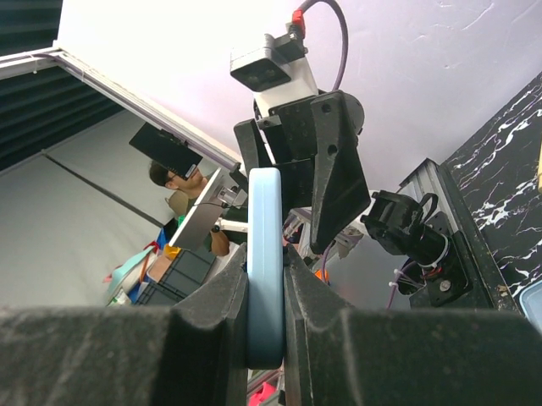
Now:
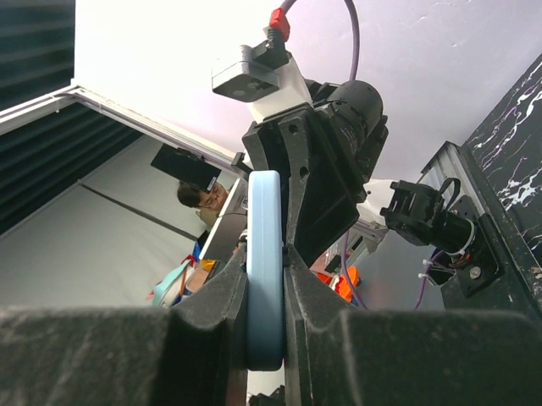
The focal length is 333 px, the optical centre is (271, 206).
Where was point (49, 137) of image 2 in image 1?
[15, 100]
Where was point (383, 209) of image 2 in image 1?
[363, 216]
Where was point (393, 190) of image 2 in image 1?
[374, 199]
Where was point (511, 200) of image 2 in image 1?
[484, 220]
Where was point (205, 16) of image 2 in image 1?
out of view
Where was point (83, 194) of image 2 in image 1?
[46, 165]
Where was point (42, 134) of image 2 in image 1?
[7, 96]
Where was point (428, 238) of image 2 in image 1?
[405, 247]
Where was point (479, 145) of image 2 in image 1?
[459, 165]
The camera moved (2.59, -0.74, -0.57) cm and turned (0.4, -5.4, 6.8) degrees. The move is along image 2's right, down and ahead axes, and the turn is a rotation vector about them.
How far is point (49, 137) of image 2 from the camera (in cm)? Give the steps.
Same point in image 1: (15, 100)
Lens distortion: small
Corrected for the turn = (15, 100) rotated by (-0.4, 5.4, -6.8) degrees = (52, 137)
Shift in x = 52 - 49 = 3 px, too small to triangulate
Depth by eye ≈ 275.2 cm
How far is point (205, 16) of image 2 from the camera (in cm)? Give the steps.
Same point in image 1: out of view, so can't triangulate
Depth by eye ≈ 72.5 cm
